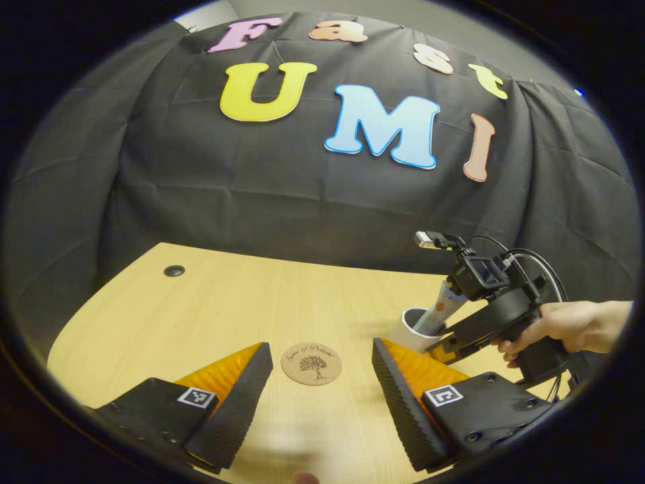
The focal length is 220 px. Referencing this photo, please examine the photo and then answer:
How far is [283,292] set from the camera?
50.7cm

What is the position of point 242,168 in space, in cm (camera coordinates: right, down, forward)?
(-27.3, -28.8, 66.4)

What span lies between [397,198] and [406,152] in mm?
201

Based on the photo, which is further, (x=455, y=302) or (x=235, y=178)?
(x=235, y=178)

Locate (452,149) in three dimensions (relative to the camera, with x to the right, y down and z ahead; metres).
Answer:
(0.499, -0.408, 0.647)

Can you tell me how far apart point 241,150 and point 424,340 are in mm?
778

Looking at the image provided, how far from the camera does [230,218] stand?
0.71m

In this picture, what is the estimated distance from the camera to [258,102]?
0.60 meters

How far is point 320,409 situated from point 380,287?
43.7 cm

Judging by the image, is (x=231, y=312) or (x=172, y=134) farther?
(x=172, y=134)

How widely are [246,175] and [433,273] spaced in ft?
2.82

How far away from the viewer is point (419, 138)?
657 mm

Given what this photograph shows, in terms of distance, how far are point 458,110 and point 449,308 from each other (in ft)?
2.92

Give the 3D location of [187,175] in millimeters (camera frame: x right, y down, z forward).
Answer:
(-495, -281, 646)

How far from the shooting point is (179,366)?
0.775 feet

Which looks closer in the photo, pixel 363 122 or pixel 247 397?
pixel 247 397

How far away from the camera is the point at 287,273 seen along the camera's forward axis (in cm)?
59.9

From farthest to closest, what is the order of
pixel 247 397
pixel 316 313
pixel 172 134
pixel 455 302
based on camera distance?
pixel 172 134, pixel 316 313, pixel 455 302, pixel 247 397

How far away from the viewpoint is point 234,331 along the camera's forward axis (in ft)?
1.16

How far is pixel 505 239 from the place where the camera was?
774mm

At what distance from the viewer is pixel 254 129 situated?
2.050 ft

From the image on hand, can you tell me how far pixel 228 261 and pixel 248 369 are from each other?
55.4 cm

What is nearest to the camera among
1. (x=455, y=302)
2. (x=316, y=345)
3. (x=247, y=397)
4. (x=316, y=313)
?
(x=247, y=397)
